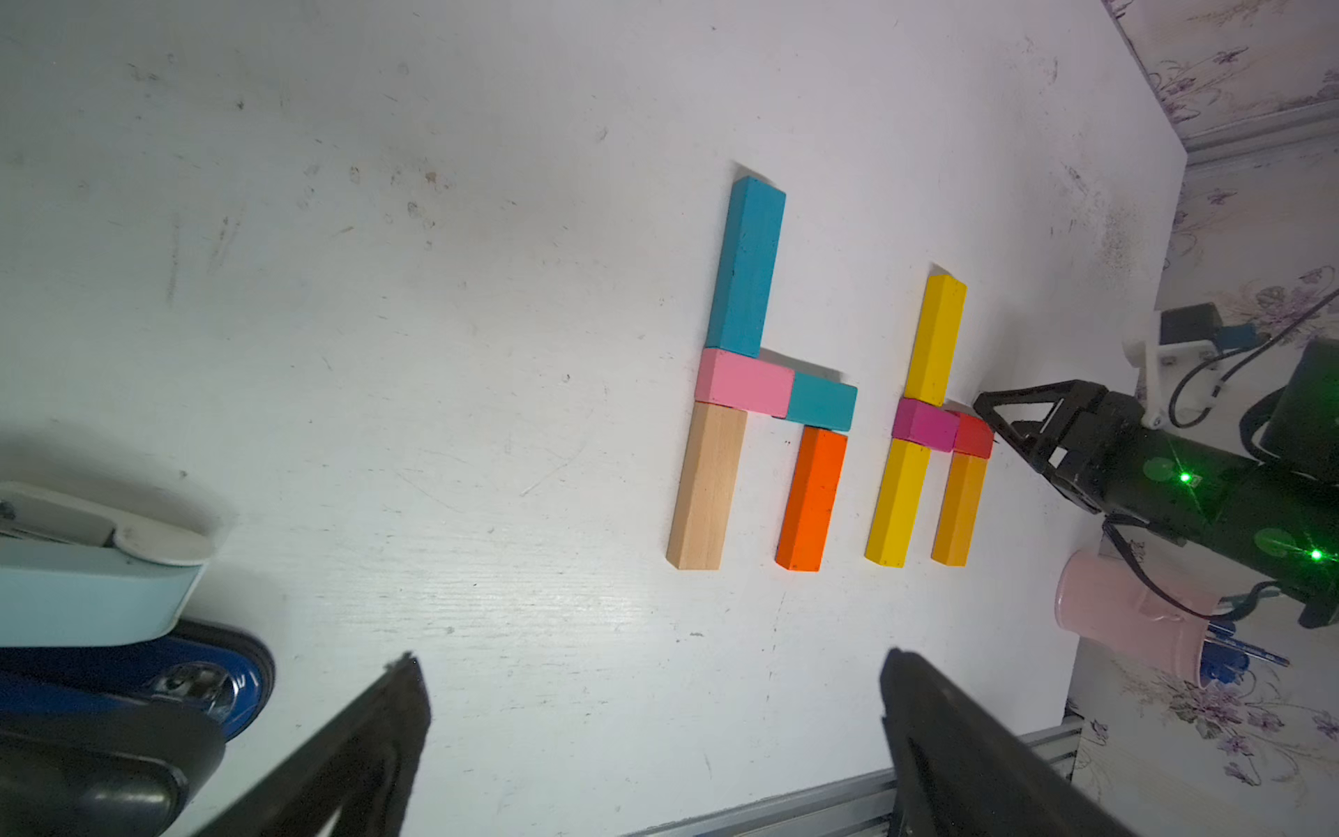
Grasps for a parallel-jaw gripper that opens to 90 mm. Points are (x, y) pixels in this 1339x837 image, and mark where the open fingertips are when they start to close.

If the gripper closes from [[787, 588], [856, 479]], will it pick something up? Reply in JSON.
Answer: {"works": false, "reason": "off_balance"}

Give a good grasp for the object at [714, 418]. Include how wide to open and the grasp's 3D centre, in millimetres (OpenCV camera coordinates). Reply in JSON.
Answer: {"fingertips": [[750, 446], [783, 334]], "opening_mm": 68, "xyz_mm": [64, -14, 290]}

